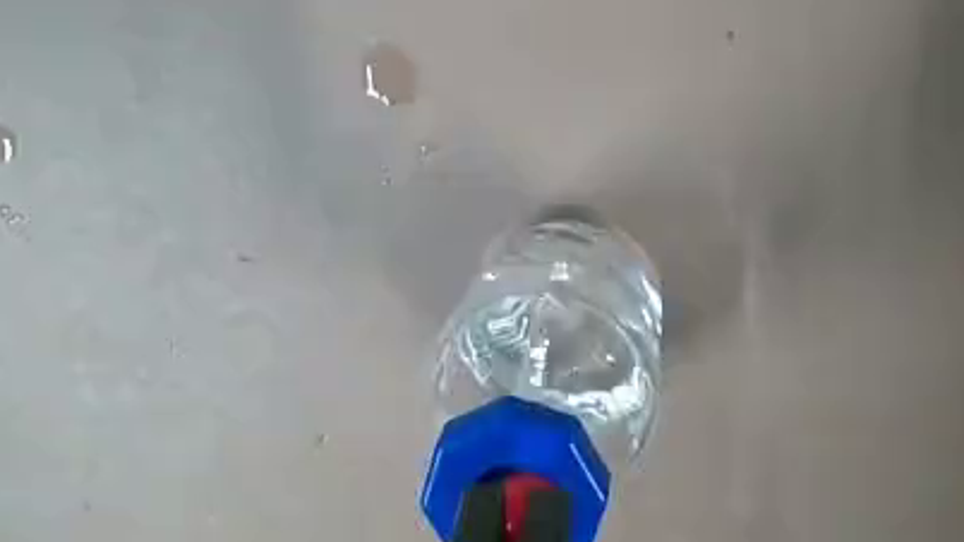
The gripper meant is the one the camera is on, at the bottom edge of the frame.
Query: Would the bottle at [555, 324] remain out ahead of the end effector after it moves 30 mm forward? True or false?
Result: True
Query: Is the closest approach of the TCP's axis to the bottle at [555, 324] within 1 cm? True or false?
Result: False
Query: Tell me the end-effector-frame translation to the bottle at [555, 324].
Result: Right: 5 mm; up: 22 mm; forward: 56 mm
